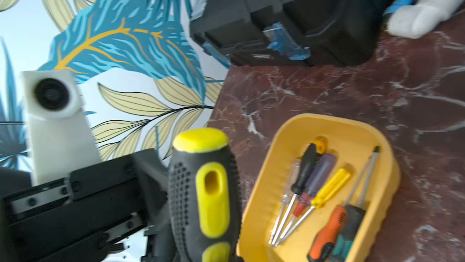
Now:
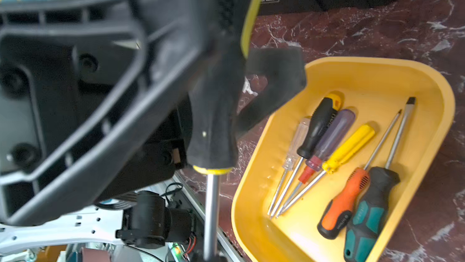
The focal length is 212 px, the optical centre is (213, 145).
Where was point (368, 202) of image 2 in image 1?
[344, 235]
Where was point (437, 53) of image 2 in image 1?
[397, 108]
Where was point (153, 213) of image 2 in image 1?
[170, 242]
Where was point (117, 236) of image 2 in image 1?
[142, 261]
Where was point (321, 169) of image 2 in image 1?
[310, 205]
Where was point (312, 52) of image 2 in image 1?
[303, 100]
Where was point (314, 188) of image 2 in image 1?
[306, 221]
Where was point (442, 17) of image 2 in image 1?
[400, 78]
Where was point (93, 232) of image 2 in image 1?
[124, 257]
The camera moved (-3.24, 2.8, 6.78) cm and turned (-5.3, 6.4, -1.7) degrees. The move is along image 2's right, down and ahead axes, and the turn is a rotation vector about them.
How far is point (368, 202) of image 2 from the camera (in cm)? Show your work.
In image 1: (344, 235)
Lens distortion: small, but non-square pixels can throw off triangulation
Depth by eye ~ 21.8 cm
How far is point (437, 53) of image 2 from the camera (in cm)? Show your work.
In image 1: (397, 108)
Lens distortion: small, but non-square pixels can throw off triangulation
Depth by eye ~ 22.9 cm
